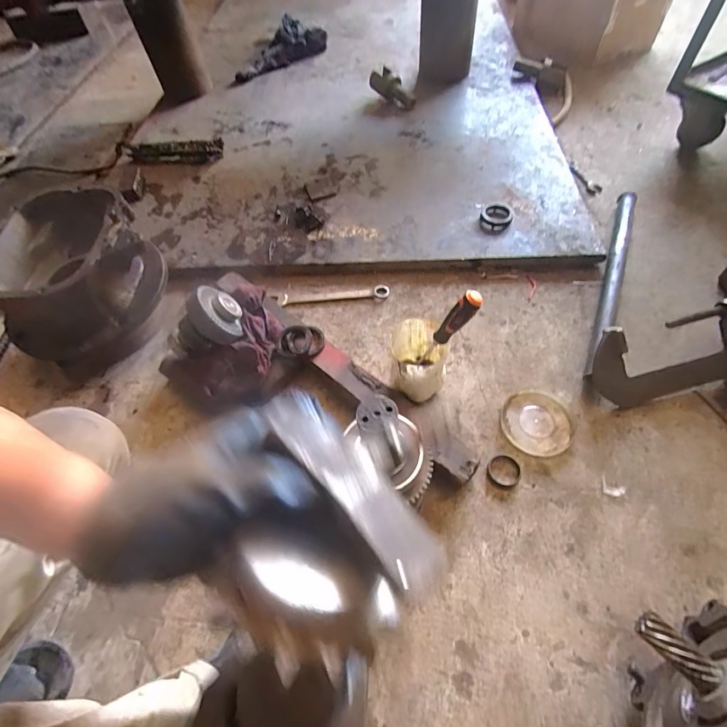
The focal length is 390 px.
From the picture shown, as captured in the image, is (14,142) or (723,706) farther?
(14,142)

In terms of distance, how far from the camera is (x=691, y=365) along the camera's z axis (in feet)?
2.170

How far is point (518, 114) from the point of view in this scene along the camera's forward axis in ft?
3.741

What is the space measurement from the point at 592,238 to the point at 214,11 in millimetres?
2000

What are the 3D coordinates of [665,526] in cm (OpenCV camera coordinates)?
(42.9, 23.2, 55.9)

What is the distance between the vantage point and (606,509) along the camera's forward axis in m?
0.576

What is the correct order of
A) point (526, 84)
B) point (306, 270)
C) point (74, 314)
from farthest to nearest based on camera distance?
point (526, 84) > point (306, 270) > point (74, 314)

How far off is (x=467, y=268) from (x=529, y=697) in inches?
27.91

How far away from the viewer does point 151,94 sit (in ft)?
4.829

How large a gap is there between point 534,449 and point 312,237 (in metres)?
0.655

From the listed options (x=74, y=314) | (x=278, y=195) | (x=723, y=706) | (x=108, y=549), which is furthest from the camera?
(x=278, y=195)

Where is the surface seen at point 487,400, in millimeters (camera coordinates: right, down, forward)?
(216, 65, 688)

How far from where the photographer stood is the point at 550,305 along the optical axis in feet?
2.602

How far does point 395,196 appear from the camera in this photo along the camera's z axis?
37.24 inches

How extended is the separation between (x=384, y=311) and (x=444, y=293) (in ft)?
0.434

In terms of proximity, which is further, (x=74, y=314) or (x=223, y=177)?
(x=223, y=177)

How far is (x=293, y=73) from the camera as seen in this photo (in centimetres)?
146.6

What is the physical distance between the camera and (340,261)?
2.955 ft

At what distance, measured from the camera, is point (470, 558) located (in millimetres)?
556

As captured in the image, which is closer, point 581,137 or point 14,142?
point 581,137

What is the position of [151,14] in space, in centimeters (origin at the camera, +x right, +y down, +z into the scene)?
(-67.2, -110.7, 124.9)

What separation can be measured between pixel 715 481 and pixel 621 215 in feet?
1.887

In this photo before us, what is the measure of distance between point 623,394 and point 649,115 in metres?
0.934
